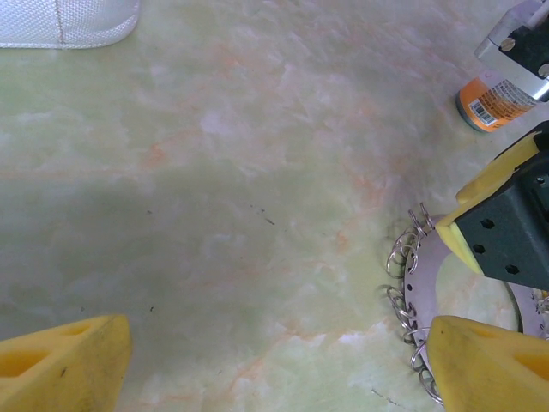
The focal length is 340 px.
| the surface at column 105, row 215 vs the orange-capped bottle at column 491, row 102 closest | The surface at column 105, row 215. |
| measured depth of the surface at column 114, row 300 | 0.151 metres. |
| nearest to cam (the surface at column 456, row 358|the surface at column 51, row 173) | The surface at column 456, row 358. |
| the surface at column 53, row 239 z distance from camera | 0.150 metres. |
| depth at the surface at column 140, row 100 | 0.193 metres. |
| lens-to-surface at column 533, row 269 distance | 0.165 metres. |
